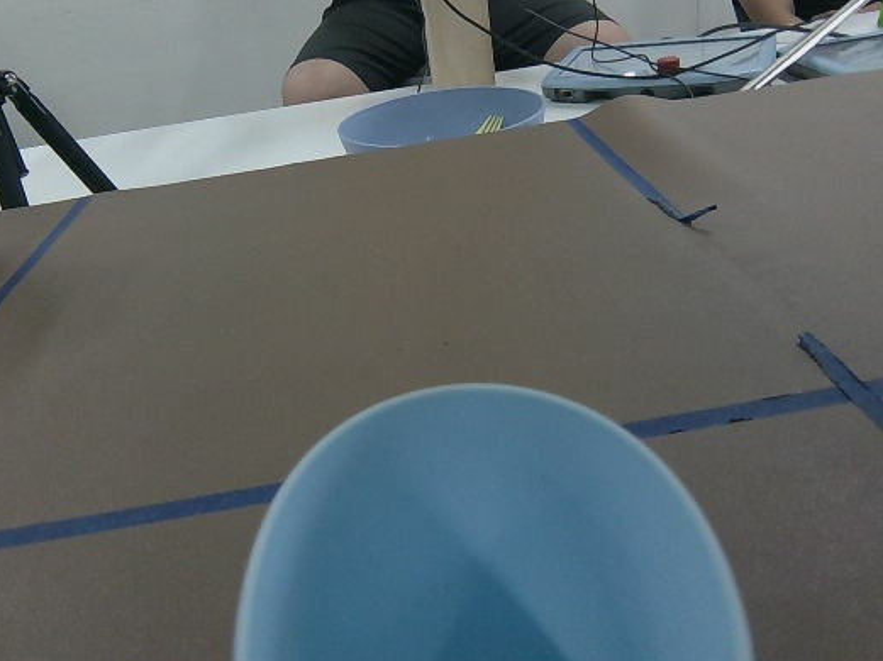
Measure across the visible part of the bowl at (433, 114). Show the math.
True size ≈ 19.6 cm
Edge pixels: (340, 130), (541, 98)
Apparent size = √((541 - 340)² + (130 - 98)²) = 204 px
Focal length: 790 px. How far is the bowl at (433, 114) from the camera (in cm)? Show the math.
Depth = focal length · true size / apparent size = 790 · 19.6 / 204 = 75.9 cm
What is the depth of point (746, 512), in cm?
24.5
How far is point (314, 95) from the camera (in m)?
1.32
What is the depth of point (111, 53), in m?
2.40
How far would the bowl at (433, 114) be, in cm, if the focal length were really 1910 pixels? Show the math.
Depth = focal length · true size / apparent size = 1910 · 19.6 / 204 = 183.5 cm
